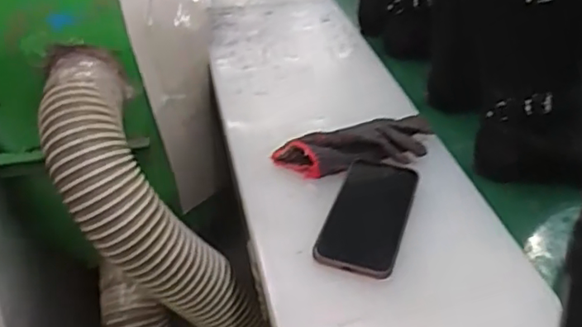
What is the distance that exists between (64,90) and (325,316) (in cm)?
50.0

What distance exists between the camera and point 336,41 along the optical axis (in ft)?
3.07

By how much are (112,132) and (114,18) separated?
210 mm

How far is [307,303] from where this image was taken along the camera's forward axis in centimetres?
51.9

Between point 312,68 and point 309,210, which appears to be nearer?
point 309,210

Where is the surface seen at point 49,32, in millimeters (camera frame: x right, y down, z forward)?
(-362, -196, 889)

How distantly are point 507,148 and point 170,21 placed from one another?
523mm

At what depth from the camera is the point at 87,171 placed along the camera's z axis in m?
0.76

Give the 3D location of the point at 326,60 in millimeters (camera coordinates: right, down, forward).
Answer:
(53, -157, 903)

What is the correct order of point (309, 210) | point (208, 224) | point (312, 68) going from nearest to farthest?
point (309, 210) < point (312, 68) < point (208, 224)

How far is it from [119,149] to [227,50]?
245 millimetres

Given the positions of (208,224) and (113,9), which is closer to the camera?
(113,9)

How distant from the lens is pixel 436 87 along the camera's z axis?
854mm

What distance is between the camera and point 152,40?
91.7cm

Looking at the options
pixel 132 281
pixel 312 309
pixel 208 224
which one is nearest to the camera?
pixel 312 309

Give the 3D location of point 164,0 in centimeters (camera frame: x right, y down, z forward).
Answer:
(-18.9, -24.4, 88.8)

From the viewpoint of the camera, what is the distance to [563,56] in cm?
62.0

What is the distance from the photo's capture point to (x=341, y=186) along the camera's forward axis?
631 mm

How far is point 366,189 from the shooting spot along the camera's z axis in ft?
2.01

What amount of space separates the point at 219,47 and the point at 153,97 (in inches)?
5.26

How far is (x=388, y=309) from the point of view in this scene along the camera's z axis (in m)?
0.51

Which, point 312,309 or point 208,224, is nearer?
point 312,309

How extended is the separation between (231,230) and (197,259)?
0.25 metres
